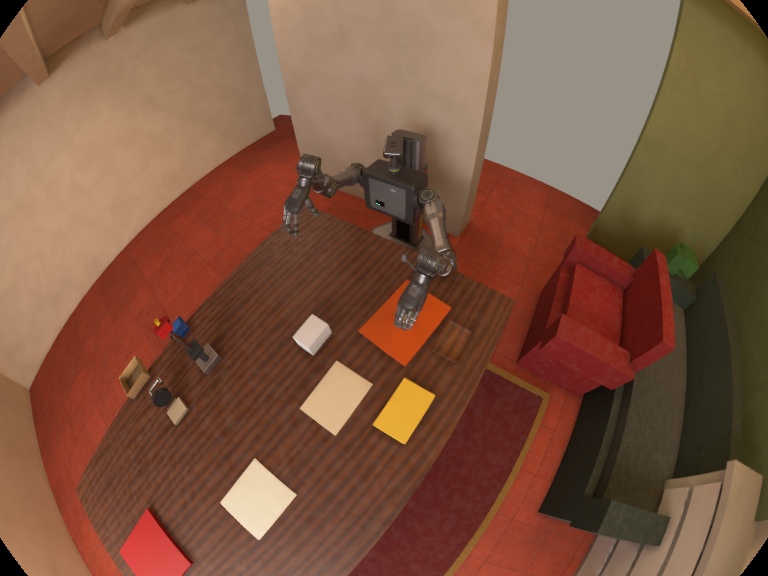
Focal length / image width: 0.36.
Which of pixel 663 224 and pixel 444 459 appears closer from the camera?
pixel 444 459

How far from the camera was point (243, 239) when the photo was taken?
2627mm

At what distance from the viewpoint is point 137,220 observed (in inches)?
111.46

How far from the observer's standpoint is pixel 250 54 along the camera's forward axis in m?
2.93

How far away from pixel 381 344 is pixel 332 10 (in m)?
2.37

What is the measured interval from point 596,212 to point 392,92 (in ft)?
9.69

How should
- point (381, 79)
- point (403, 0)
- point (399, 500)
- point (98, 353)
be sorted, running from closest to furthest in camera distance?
point (399, 500), point (403, 0), point (381, 79), point (98, 353)

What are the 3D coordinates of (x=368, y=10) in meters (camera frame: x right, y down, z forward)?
(-0.108, -1.930, 1.224)

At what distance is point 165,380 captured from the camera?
1.02 m

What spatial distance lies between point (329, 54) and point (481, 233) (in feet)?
7.06

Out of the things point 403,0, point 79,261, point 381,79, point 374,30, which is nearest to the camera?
point 403,0

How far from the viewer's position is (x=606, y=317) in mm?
1383

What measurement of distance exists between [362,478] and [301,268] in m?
1.01

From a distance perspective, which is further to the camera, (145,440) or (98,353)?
(98,353)

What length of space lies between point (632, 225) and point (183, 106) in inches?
230.13

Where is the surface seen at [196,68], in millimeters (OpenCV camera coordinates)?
(-2676, -3133, 2388)

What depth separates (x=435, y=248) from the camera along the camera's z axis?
4.232ft

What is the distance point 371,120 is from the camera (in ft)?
6.67

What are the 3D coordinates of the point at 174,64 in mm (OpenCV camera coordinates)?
(-2850, -3040, 2072)

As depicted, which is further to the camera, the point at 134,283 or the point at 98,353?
the point at 134,283

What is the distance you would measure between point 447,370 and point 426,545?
1230 millimetres

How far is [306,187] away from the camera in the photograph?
0.98 m

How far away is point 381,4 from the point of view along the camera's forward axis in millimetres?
1153
